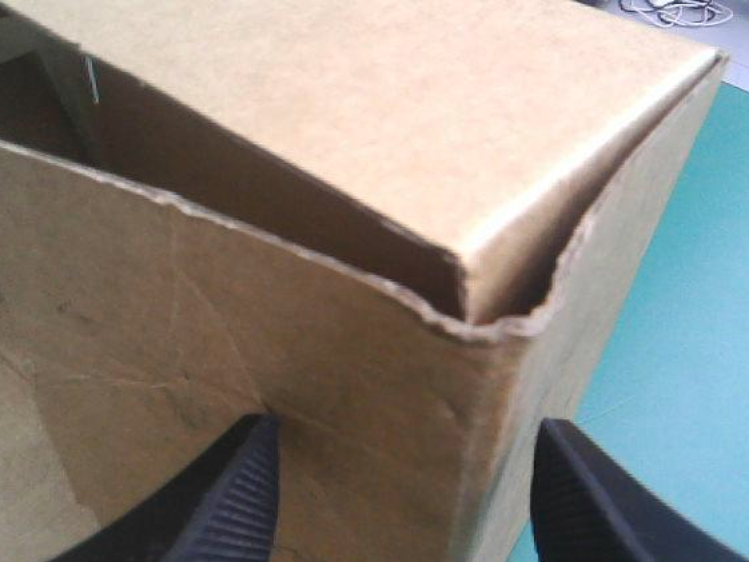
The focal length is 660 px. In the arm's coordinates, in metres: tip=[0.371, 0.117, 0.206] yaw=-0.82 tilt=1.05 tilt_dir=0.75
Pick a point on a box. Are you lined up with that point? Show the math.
Box: pixel (363, 220)
Going straight down, the gripper lands at: (406, 462)
Error right in the image: about -0.008 m
Error up in the image: about 0.020 m
Image right, in the arm's axes = (cos(yaw), sin(yaw)) = (cos(-0.82), sin(-0.82)) = (0.682, -0.731)
Image up, in the arm's axes = (-sin(yaw), cos(yaw)) = (0.731, 0.682)
Move = error right * image right + error up * image up = -0.008 * (0.682, -0.731) + 0.020 * (0.731, 0.682) = (0.009, 0.019) m
Target = tip + move = (0.371, 0.117) + (0.009, 0.019) = (0.380, 0.136) m
Length of the move = sqrt(0.009^2 + 0.019^2) = 0.021 m
Lined up (within 0.02 m)? 0.021 >= 0.02, so no
